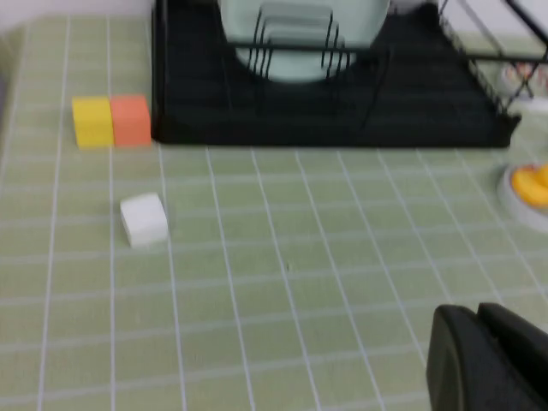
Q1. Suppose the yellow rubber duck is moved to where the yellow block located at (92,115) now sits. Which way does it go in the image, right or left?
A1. left

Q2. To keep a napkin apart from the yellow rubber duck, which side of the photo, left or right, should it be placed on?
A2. left

